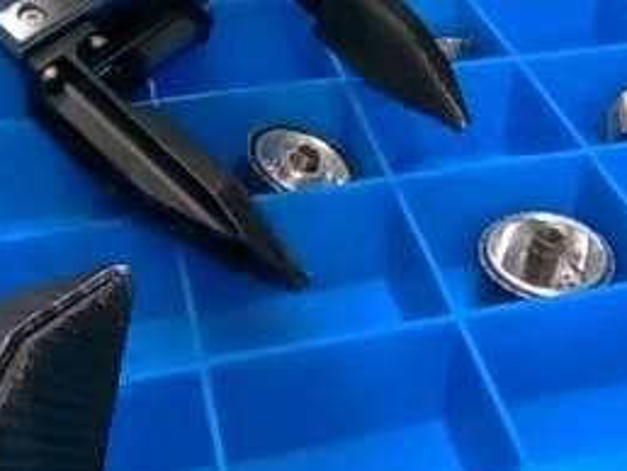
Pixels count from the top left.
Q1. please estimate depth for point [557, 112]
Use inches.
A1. Depth: 10.2 in.

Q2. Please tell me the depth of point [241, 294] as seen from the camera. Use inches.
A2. Roughly 9.5 in from the viewpoint.

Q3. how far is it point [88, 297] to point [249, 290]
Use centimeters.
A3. About 14.9 cm, straight-line.

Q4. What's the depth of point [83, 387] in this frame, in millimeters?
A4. Looks like 89 mm.

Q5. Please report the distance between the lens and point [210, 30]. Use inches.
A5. 10.3 in from the camera.

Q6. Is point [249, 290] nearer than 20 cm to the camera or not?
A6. nope

